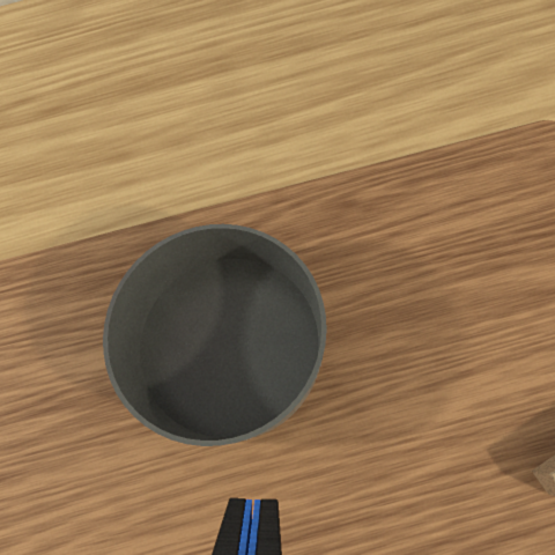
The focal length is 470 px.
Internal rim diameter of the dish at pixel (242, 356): 117 mm
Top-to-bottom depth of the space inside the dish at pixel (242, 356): 48 mm
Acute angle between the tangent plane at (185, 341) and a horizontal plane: 0°
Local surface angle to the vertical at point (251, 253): 2°
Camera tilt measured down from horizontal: 71°
